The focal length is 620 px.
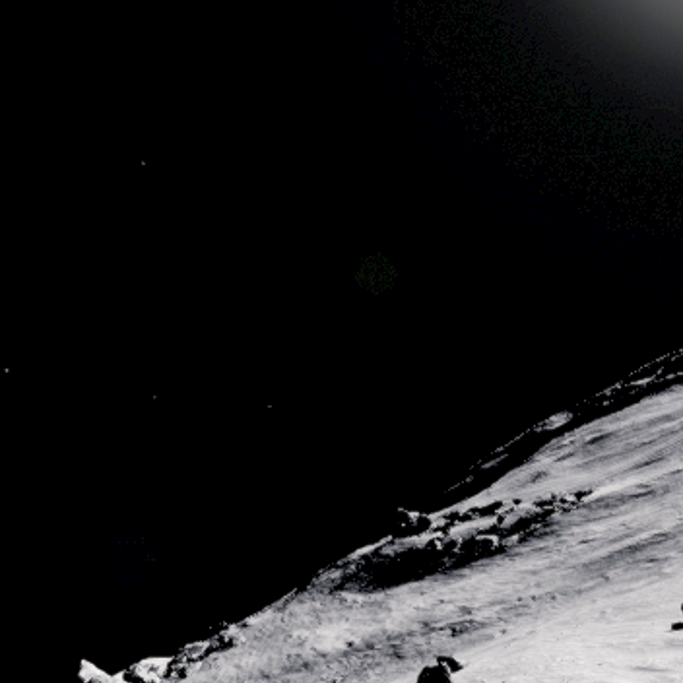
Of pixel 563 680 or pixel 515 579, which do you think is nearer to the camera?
pixel 563 680

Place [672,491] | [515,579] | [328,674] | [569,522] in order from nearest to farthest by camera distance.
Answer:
[328,674], [515,579], [672,491], [569,522]

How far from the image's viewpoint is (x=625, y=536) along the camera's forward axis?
26.9m

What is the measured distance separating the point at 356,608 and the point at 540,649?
28.7 m

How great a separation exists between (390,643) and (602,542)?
10318 mm

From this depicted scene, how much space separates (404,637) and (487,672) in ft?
60.8

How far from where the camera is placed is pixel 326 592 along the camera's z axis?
42.4 metres

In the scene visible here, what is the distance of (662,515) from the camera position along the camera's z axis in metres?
27.8

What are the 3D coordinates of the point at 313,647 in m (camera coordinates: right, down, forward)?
(-1.58, 16.20, 30.94)

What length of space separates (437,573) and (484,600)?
1187 centimetres

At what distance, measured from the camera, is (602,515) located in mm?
36451

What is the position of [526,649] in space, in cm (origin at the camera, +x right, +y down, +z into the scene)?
(326, 564, 1112)

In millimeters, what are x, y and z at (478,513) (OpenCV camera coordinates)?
(10999, 14813, 51930)

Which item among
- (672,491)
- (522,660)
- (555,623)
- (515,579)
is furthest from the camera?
(672,491)

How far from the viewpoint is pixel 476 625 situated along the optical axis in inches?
867

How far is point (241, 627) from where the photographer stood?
3958 cm

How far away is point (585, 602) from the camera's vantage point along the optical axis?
1784cm

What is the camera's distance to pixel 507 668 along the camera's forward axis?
9.30 m

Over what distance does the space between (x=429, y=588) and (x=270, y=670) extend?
10.6 meters

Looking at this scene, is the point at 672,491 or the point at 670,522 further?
the point at 672,491

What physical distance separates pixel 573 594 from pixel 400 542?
2853 cm

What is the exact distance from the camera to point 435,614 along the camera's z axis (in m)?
28.4

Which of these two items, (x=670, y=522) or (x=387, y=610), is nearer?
(x=670, y=522)
